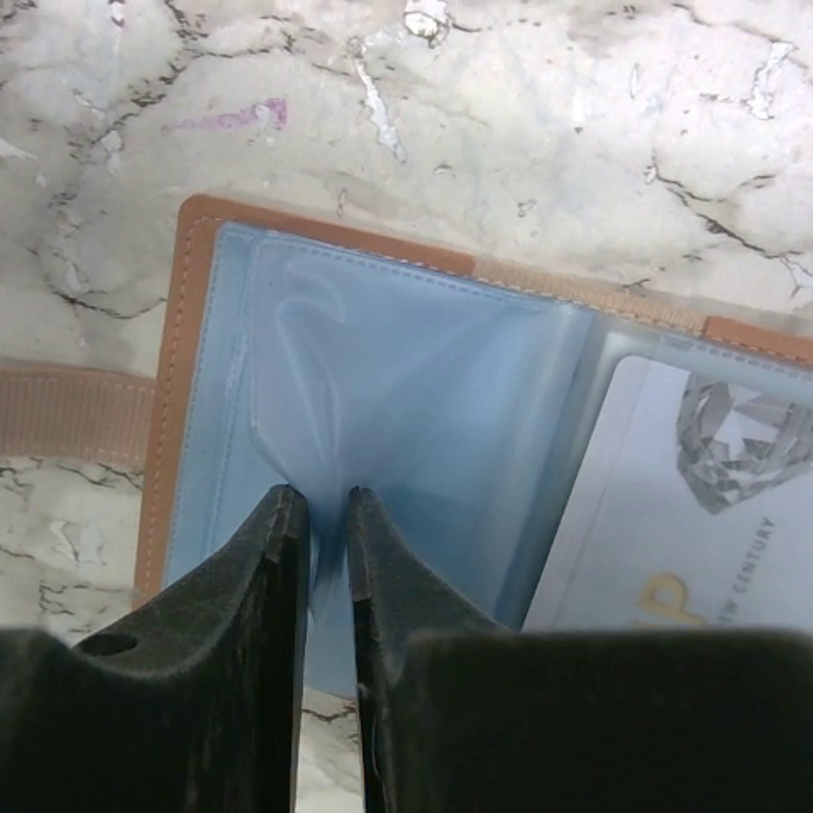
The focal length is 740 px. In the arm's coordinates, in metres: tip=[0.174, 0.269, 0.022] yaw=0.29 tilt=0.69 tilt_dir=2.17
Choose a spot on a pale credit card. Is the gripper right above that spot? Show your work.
Pale credit card: pixel (759, 512)
Where the gripper would land: (340, 488)
Offset right in the picture: about 0.081 m
Offset up in the picture: about 0.004 m
Picture right, in the arm's axes = (cos(yaw), sin(yaw)) = (cos(0.29), sin(0.29)) = (0.958, 0.286)
Picture up, in the arm's axes = (-sin(yaw), cos(yaw)) = (-0.286, 0.958)
Move = offset right * picture right + offset up * picture up = 0.081 * (0.958, 0.286) + 0.004 * (-0.286, 0.958) = (0.076, 0.027) m
New position = tip + move = (0.174, 0.269) + (0.076, 0.027) = (0.250, 0.296) m
Length of the move = sqrt(0.076^2 + 0.027^2) = 0.081 m
Lined up (within 0.02 m)? 0.081 >= 0.02, so no
